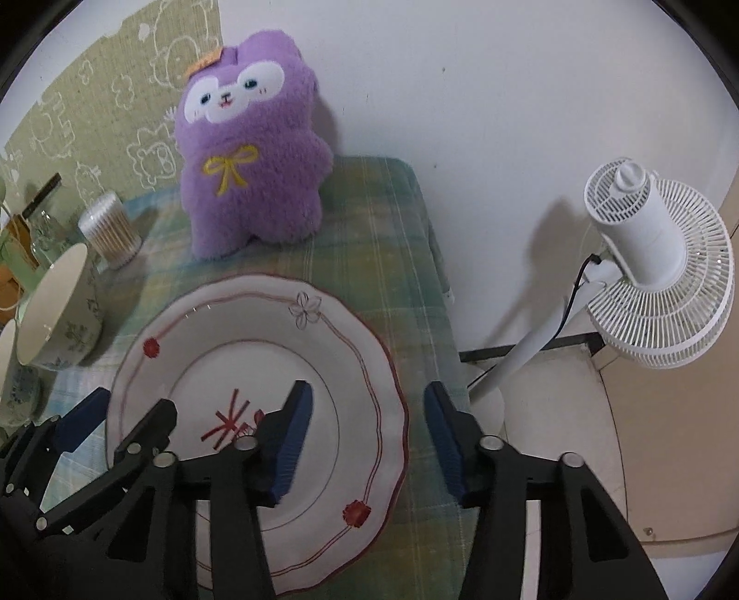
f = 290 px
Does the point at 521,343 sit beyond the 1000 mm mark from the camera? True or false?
false
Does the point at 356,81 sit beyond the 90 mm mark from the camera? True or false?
true
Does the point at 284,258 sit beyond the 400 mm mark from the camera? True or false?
false
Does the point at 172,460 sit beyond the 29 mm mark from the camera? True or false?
true
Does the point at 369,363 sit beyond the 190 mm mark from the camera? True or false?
false
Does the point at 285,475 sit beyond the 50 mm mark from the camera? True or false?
true
